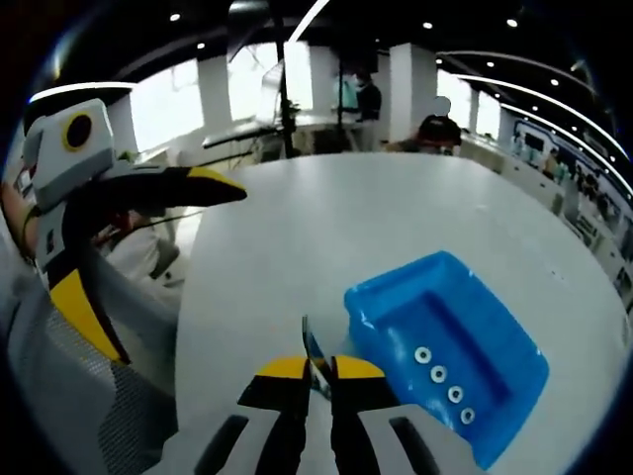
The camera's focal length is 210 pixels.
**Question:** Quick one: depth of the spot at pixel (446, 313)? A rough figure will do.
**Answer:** By my estimate, the spot at pixel (446, 313) is 7 in from the camera.

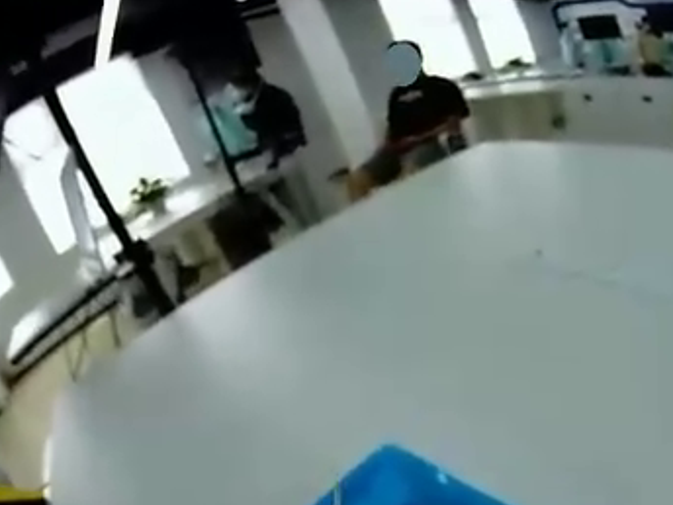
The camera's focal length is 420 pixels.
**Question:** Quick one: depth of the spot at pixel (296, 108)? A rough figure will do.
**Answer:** By my estimate, the spot at pixel (296, 108) is 97 in from the camera.

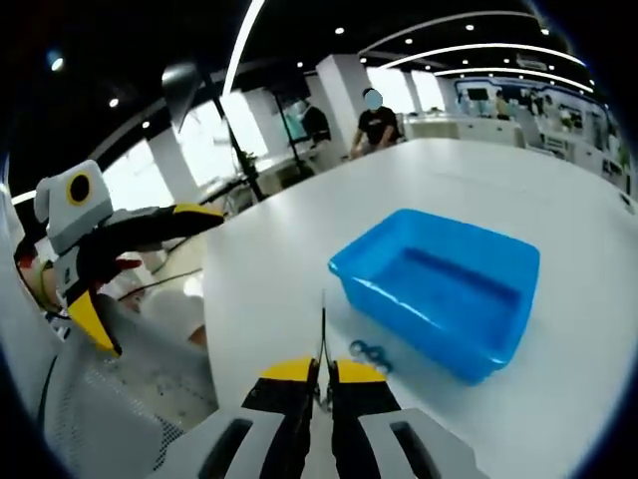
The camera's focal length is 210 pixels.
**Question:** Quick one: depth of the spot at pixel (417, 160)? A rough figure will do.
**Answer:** By my estimate, the spot at pixel (417, 160) is 23 in from the camera.

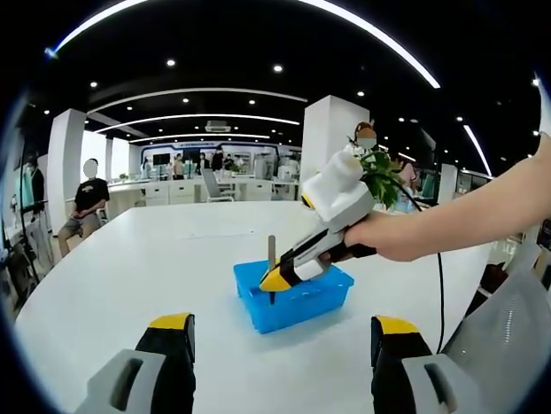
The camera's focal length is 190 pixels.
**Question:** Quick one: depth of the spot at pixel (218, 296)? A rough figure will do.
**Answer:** By my estimate, the spot at pixel (218, 296) is 11 in from the camera.

